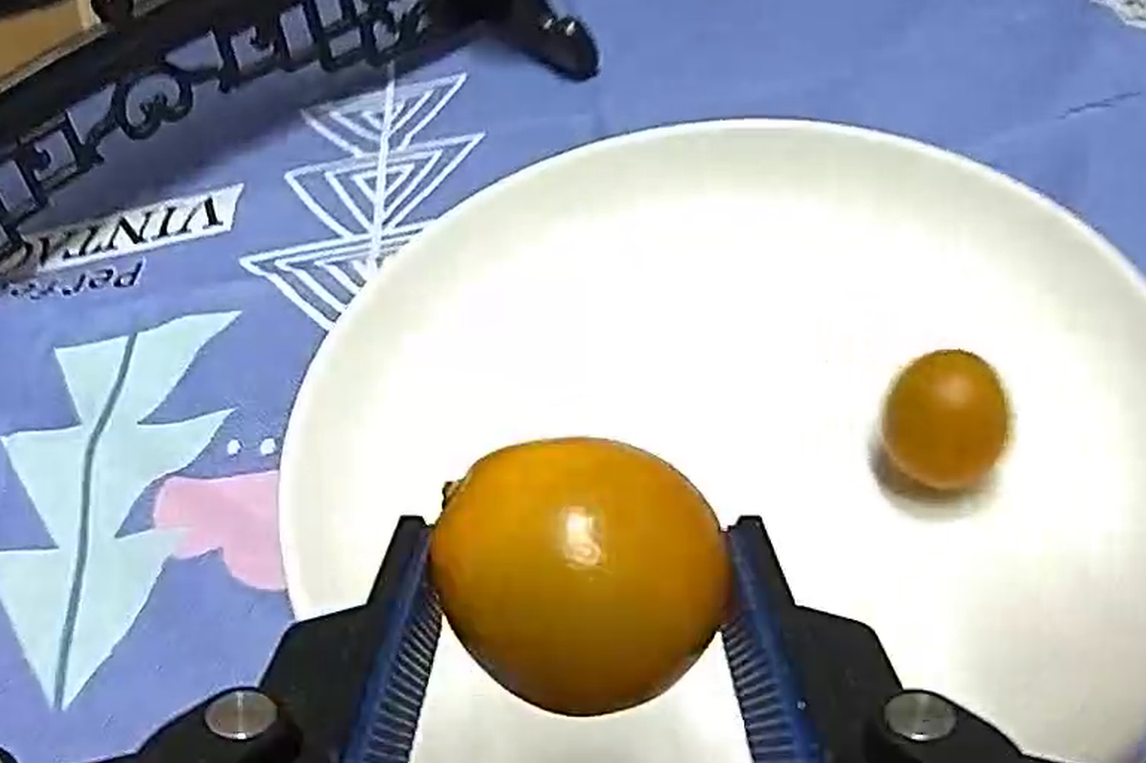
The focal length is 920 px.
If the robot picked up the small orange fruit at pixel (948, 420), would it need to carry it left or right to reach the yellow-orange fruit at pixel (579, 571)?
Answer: left
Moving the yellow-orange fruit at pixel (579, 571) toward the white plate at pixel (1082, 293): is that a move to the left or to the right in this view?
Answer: right
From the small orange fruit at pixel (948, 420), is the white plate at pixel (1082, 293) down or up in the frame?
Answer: up
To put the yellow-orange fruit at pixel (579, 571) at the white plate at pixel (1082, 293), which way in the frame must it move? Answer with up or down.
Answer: up
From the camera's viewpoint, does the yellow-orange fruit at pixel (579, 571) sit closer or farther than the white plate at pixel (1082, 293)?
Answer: closer
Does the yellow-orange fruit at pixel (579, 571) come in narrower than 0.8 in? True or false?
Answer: False
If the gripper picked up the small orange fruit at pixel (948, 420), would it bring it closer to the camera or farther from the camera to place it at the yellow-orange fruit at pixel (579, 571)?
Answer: closer
